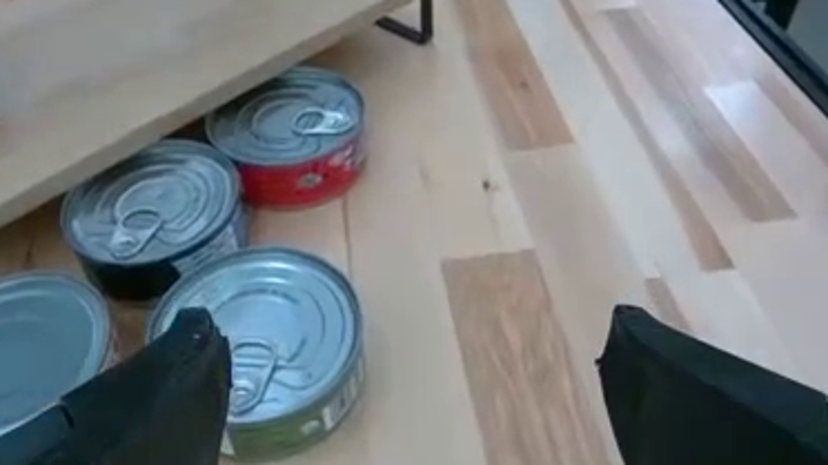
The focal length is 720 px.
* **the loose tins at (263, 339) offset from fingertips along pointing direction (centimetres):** 15.8
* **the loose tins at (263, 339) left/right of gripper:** left
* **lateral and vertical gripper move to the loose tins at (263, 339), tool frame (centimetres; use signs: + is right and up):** -4.4, -8.6
